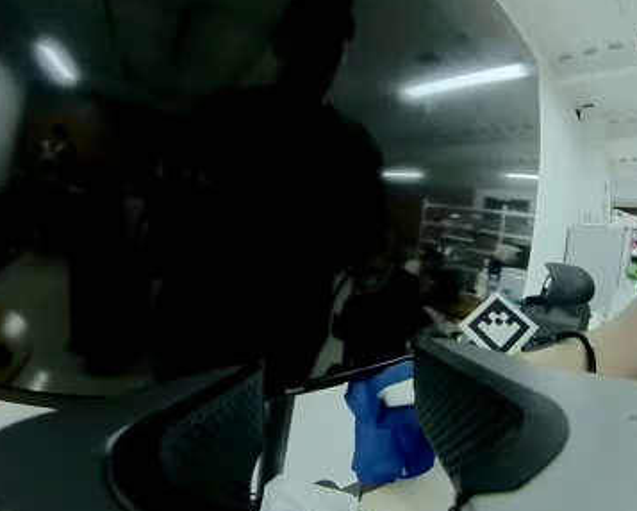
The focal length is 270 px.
<question>Which is nearer to the camera, would you say: the spot at x=132, y=408 or the spot at x=514, y=47?</question>
<answer>The spot at x=132, y=408 is closest.</answer>
<question>Tell me: the spot at x=389, y=415 or the spot at x=546, y=306, which is nearer the camera?</question>
<answer>That's the spot at x=389, y=415.</answer>
<question>i need the depth for the spot at x=404, y=404</question>
<answer>27.5 cm from the camera.</answer>
<question>Tell me how far into the scene the spot at x=414, y=431 sits, measured from the camera.</question>
<answer>The spot at x=414, y=431 sits about 27.5 cm away.</answer>
<question>Depth of the spot at x=393, y=388 from the viewer?</question>
<answer>That's 28.2 cm.</answer>
<question>Distance of the spot at x=546, y=306 relative to the spot at x=414, y=431?</question>
<answer>~94.3 cm</answer>
